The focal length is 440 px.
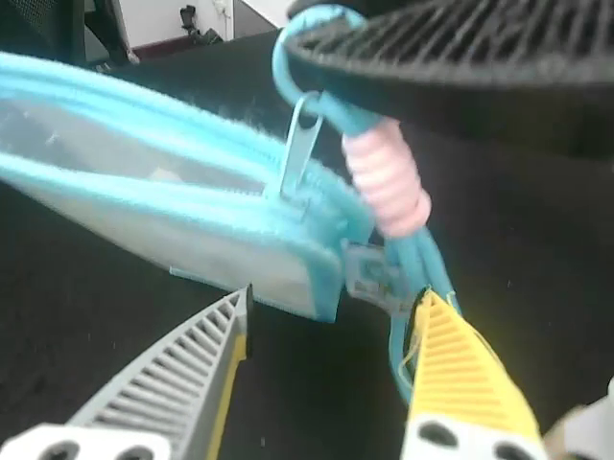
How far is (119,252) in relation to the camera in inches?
13.77

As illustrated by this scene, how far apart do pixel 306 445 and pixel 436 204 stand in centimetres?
24.1

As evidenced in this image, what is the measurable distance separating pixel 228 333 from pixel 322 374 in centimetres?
19.0

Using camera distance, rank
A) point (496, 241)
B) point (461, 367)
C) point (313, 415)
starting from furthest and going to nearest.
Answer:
1. point (496, 241)
2. point (313, 415)
3. point (461, 367)

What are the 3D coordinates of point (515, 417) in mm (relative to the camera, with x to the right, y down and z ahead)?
(41, 37, 83)

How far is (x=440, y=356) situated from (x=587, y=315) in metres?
0.294

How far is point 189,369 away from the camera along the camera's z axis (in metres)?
0.099

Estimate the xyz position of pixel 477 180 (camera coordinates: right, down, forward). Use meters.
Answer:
(0.176, -0.043, 0.426)

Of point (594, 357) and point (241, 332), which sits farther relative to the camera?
point (594, 357)

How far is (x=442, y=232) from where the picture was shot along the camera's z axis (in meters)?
0.379

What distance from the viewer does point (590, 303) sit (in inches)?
13.15

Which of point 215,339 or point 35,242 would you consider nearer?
point 215,339

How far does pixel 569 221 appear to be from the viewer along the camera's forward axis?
1.287 ft

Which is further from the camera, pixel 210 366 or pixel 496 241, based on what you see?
pixel 496 241

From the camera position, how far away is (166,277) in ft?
1.098

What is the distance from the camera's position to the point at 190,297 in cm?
32.2

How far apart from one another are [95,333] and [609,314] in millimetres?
374

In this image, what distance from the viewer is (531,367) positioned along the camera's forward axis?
298 mm

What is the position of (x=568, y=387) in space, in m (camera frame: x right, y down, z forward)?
(0.180, 0.108, 0.289)

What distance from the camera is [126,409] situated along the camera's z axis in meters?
0.086

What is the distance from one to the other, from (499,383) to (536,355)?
25.3 centimetres

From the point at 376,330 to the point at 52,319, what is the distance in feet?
0.752

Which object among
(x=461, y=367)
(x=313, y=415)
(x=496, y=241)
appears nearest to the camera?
(x=461, y=367)
